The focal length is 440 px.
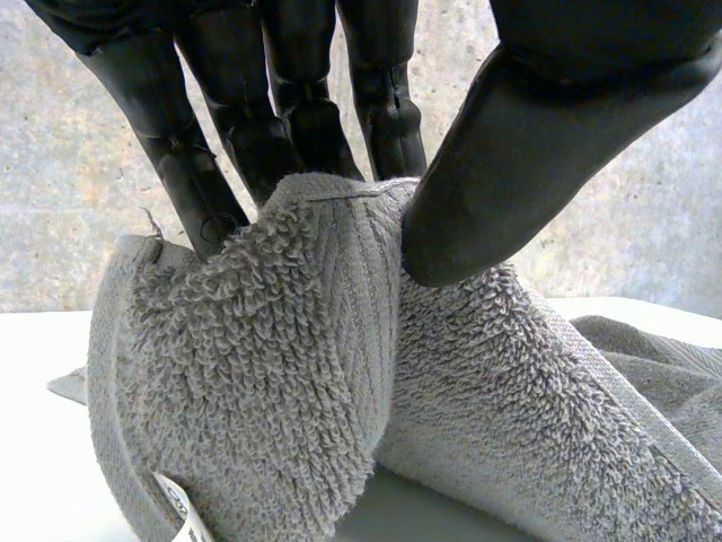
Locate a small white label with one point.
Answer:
(181, 514)

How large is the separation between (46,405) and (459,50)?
682 mm

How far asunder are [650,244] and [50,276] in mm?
1073

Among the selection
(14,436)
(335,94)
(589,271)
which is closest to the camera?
(14,436)

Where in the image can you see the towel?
[271, 373]

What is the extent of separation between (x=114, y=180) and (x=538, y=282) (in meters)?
0.707

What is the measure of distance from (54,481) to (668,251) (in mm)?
1127

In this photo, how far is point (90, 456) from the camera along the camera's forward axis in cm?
27.3

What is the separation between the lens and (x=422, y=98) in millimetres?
665

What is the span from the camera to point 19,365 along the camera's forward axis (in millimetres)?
374

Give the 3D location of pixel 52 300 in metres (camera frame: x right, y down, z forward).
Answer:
(-0.366, 0.031, 0.519)

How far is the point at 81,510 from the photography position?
9.23 inches

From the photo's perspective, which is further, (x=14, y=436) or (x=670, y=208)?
(x=670, y=208)

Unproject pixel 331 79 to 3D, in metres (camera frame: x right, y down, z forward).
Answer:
(-0.043, -0.268, 0.605)

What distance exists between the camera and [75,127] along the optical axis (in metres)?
0.499

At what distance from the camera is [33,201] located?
1.626ft

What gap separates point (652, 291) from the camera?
971 millimetres

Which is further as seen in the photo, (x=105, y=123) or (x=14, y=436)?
(x=105, y=123)

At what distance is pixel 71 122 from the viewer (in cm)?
49.6
